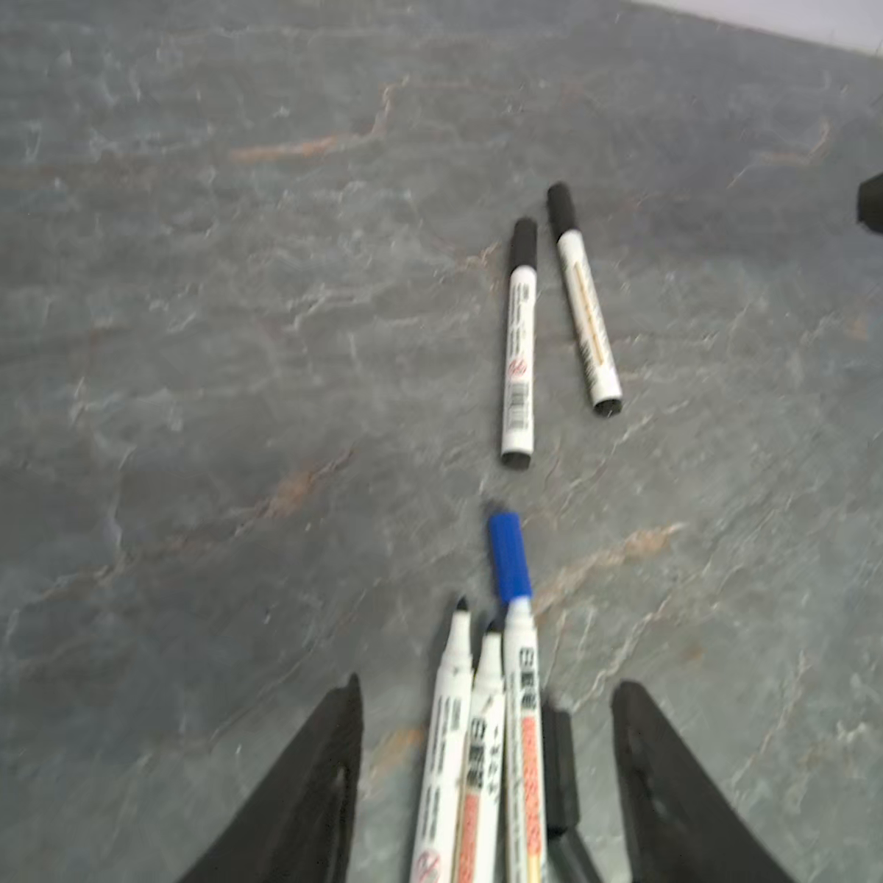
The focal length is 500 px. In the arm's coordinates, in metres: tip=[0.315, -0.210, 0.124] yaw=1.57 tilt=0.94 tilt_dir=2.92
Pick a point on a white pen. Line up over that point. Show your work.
White pen: at (434, 844)
Spot straight below the gripper: (389, 706)
Error right in the picture ≈ 0.016 m
Error up in the picture ≈ -0.037 m
Picture right, in the arm's axes = (cos(yaw), sin(yaw)) = (cos(1.57), sin(1.57)) = (0.001, 1.000)
Picture up, in the arm's axes = (-sin(yaw), cos(yaw)) = (-1.000, 0.001)
Move = error right × picture right + error up × picture up = 0.016 × (0.001, 1.000) + (-0.037) × (-1.000, 0.001) = (0.037, 0.016) m
Goal = tip + move = (0.315, -0.210) + (0.037, 0.016) = (0.352, -0.194) m
Distance to move = √(0.037² + 0.016²) = 0.040 m
Already lined up (within 0.02 m)? 0.040 ≥ 0.02, so no
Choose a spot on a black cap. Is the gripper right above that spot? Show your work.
Black cap: at (557, 197)
Spot straight below the gripper: (389, 706)
Error right in the picture ≈ 0.079 m
Error up in the picture ≈ 0.249 m
Picture right, in the arm's axes = (cos(yaw), sin(yaw)) = (cos(1.57), sin(1.57)) = (0.001, 1.000)
Picture up, in the arm's axes = (-sin(yaw), cos(yaw)) = (-1.000, 0.001)
Move = error right × picture right + error up × picture up = 0.079 × (0.001, 1.000) + 0.249 × (-1.000, 0.001) = (-0.249, 0.079) m
Goal = tip + move = (0.315, -0.210) + (-0.249, 0.079) = (0.066, -0.131) m
Distance to move = √((-0.249)² + 0.079²) = 0.261 m
Lined up (within 0.02 m)? 0.261 ≥ 0.02, so no
